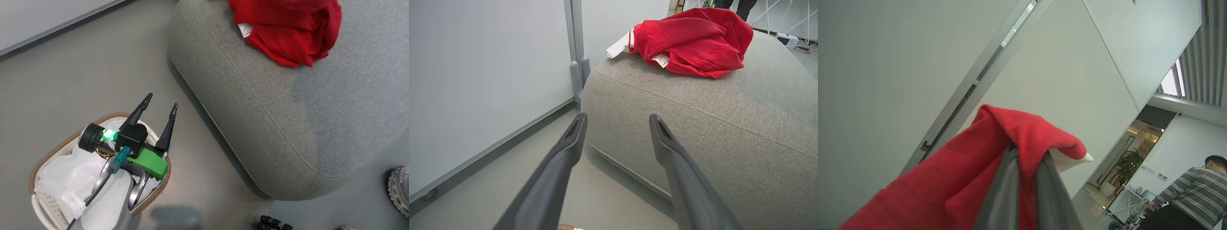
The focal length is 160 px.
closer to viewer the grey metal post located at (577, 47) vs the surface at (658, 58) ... surface at (658, 58)
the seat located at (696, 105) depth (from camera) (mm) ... 267
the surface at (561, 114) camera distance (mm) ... 726
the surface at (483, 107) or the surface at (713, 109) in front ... surface at (713, 109)
